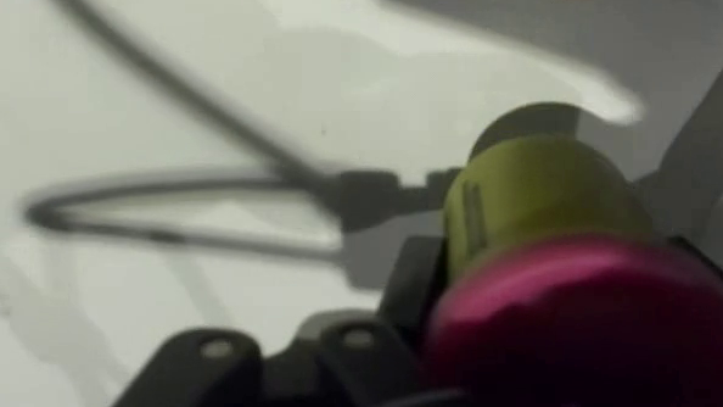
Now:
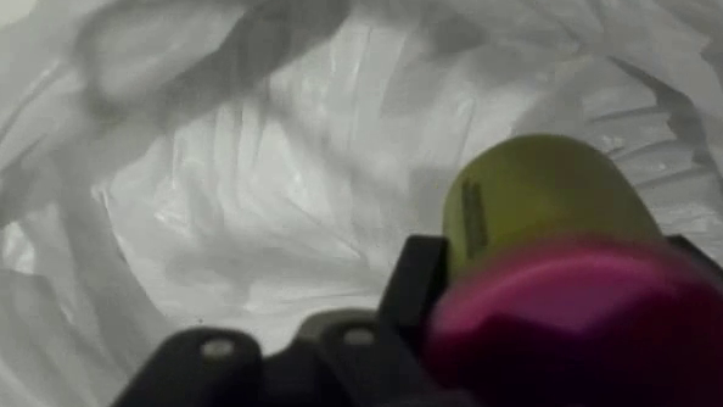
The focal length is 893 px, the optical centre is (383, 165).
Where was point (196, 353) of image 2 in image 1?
on the gripper
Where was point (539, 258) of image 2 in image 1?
moved
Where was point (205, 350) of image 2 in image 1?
on the gripper
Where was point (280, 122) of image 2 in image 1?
out of view
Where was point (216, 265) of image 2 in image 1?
out of view
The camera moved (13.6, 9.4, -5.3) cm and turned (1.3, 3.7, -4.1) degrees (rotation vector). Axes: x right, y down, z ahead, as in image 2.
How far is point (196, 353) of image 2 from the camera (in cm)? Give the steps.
Same point in image 1: it moves with the camera, so can't triangulate
Depth ~ 11.7 cm
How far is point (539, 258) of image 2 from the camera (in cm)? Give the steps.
Same point in image 1: it moved, so can't triangulate
Depth ~ 13.2 cm
